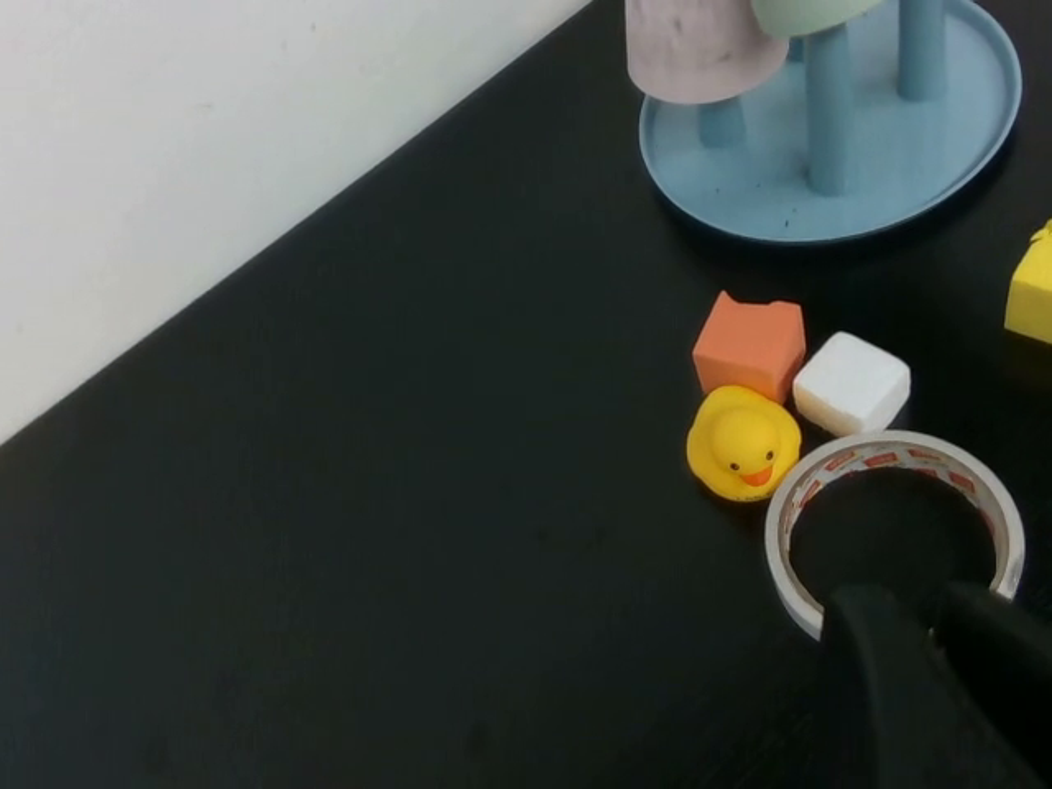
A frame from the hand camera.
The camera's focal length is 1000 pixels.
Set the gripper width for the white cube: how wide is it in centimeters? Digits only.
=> 4.4
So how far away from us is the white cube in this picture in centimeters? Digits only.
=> 42.9
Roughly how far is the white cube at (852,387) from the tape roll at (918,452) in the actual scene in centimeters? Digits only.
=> 3.8
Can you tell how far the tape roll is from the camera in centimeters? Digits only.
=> 41.9
